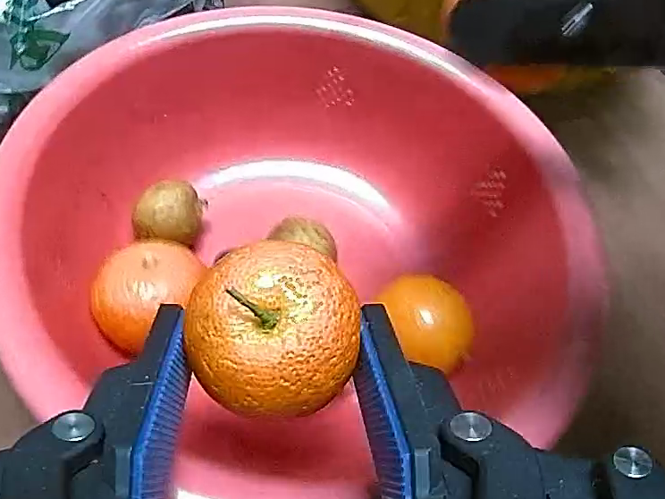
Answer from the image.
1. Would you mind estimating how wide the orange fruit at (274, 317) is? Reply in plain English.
It measures about 3.5 cm.
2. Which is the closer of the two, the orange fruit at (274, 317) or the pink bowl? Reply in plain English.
the orange fruit
